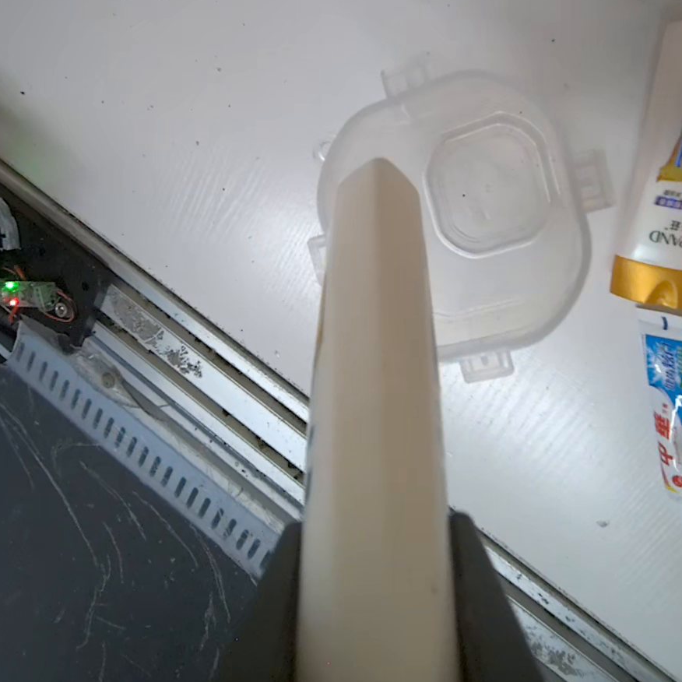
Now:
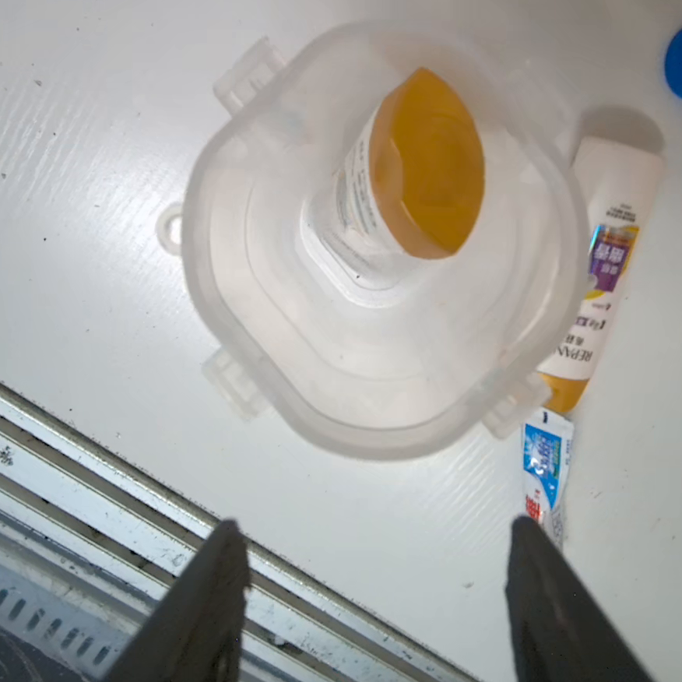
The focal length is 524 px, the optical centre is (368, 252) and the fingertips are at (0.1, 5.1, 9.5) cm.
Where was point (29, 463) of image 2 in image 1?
[212, 376]
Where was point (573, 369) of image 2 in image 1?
out of view
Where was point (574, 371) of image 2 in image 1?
out of view
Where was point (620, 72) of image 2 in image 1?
out of view
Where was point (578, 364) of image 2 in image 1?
out of view
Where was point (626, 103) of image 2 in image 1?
out of view
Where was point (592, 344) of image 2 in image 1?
out of view
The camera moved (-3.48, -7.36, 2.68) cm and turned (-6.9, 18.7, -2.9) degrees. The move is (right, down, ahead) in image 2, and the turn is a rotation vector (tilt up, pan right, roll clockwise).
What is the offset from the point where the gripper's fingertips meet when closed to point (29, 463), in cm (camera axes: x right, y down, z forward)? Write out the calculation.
In image 1: (212, 376)
Lens distortion: small
Without the rotation = (212, 376) rotated by (6.9, -18.7, 2.9) degrees = (-2, 312)
Disparity in y = 312 - 463 = -151 px
Pixels from centre = 312 - 252 = 60 px
Depth = (focal length * move down - pixels from centre * move ahead) / disparity = (524 * (-7.36) - 60 * 2.68) / (-151) = (-3856.64 - 160.8) / (-151) = -4017.44 / (-151) = 26.6 cm
Right of the camera: about -17.3 cm
Down from the camera: about 10.0 cm
From the fingertips = (right, down, depth) - fingertips = (-17.3, 10.0, 26.6) - (0.1, 5.1, 9.5) = (-17.4, 4.9, 17.1) cm
Between the fingers? no
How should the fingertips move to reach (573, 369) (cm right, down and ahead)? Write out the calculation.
In image 1: out of view, so can't triangulate
Estimated depth: about 26.2 cm
Right of the camera: about 10.2 cm
Down from the camera: about 5.5 cm
From the fingertips = (right, down, depth) - fingertips = (10.2, 5.5, 26.2) - (0.1, 5.1, 9.5) = (10.1, 0.4, 16.7) cm
Between the fingers? no
